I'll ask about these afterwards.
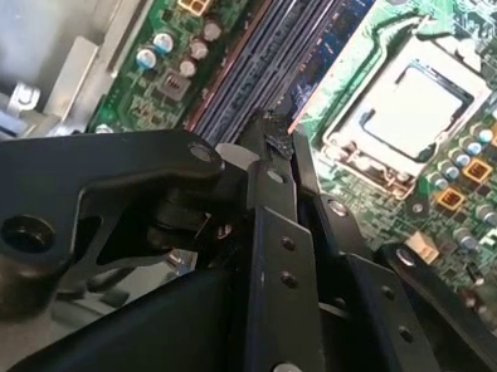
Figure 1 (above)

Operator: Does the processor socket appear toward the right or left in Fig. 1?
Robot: right
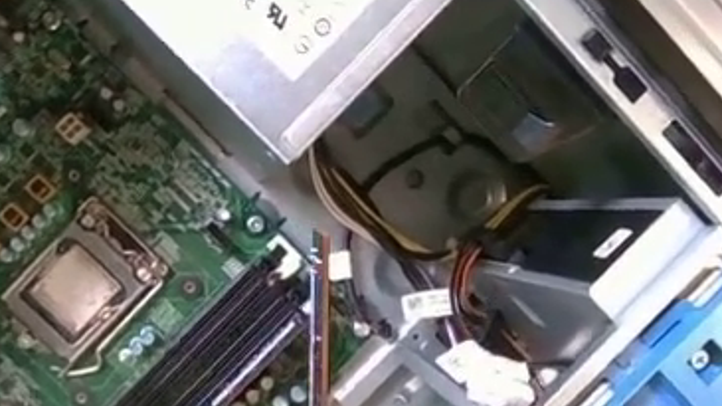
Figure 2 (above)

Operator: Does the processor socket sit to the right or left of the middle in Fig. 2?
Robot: left
